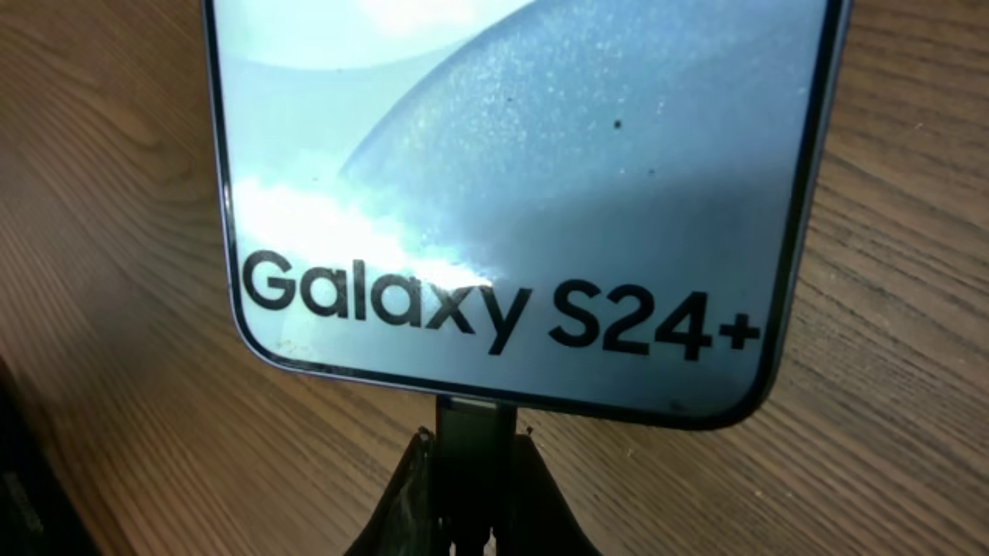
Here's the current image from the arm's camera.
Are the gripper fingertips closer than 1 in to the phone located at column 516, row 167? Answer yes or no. No.
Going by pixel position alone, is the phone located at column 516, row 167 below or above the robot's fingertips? Above.
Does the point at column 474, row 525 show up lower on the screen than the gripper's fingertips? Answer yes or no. Yes.
